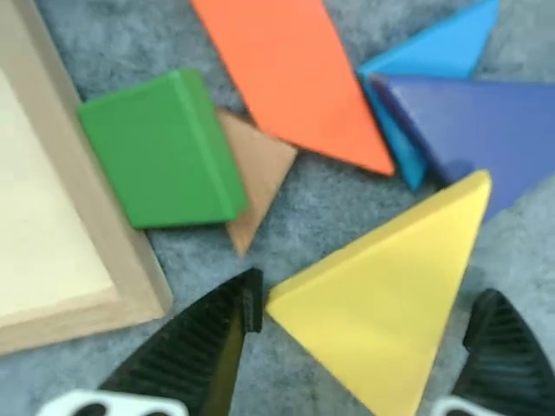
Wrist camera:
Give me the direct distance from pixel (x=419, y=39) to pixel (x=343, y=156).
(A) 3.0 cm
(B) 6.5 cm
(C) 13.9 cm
(A)

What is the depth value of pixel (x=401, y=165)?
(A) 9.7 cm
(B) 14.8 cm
(A)

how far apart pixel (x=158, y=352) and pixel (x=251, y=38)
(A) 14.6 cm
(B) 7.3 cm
(B)

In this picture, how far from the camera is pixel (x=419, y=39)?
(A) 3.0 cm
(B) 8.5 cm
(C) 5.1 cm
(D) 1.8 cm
(B)

